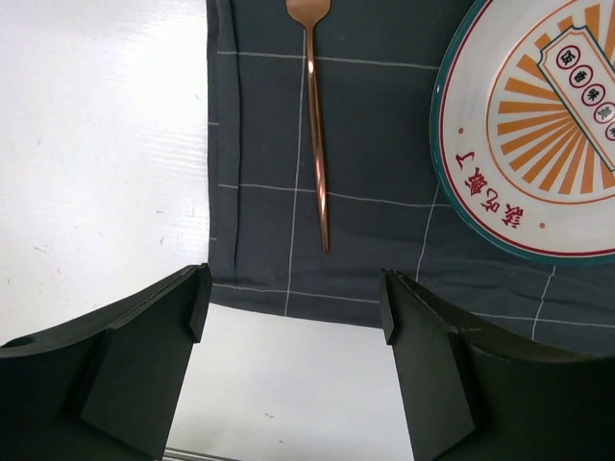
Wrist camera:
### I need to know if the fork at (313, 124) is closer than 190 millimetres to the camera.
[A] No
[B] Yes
[A] No

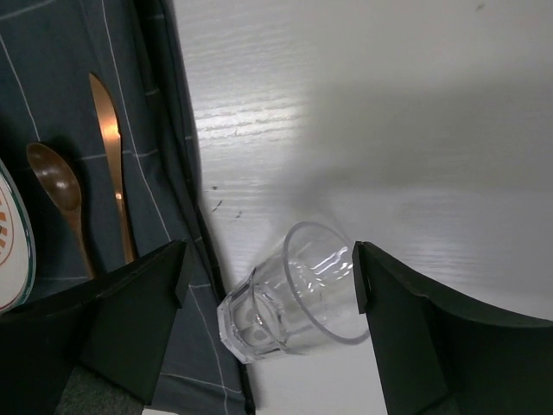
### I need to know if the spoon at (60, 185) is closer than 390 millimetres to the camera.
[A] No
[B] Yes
[B] Yes

